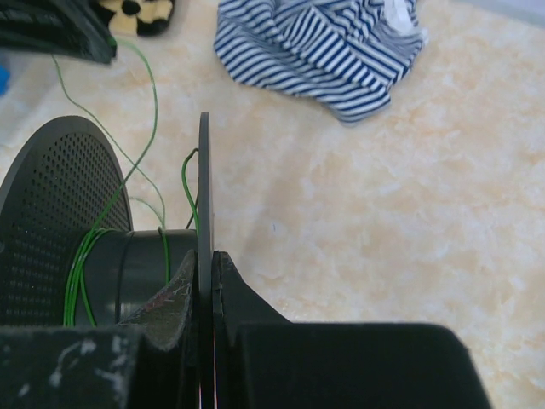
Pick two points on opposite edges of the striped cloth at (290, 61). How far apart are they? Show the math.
Real size: about 20.8 cm
Edge pixels: (221, 61), (413, 61)
Size in pixels = 413 - 221 = 192 px
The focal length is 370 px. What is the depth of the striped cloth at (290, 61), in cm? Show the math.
Depth = focal length * real size / size in pixels = 370 * 20.8 / 192 = 40.1 cm
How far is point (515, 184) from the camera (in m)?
0.39
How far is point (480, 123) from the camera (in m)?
0.41
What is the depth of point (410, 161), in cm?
40.4
